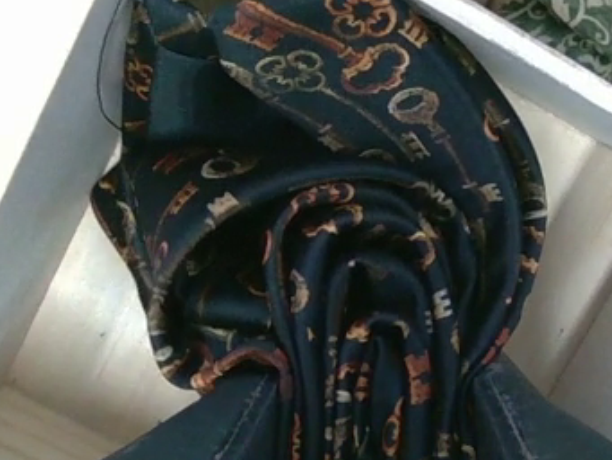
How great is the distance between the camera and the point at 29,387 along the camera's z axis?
169 mm

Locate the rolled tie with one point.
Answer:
[332,178]

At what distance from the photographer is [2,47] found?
15.9cm

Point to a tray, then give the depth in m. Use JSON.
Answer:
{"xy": [27, 241], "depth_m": 0.140}

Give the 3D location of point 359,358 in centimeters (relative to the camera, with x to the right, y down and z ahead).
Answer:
(0.8, 1.8, 10.9)

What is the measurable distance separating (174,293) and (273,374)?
0.060ft

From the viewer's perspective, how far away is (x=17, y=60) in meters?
0.159

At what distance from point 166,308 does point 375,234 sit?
0.105 feet

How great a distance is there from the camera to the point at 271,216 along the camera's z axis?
0.113 meters

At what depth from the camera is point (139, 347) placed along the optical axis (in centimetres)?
16.7

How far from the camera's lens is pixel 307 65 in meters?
0.114

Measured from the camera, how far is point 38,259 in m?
0.151

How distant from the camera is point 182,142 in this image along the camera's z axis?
0.409ft

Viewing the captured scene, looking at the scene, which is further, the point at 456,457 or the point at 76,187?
the point at 76,187

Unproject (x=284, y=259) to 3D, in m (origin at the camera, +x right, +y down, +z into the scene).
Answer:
(-0.003, 0.004, 0.112)

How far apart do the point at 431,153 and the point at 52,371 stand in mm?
98

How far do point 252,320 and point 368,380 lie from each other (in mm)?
19

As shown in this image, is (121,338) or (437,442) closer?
(437,442)

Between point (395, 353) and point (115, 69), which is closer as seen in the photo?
point (395, 353)
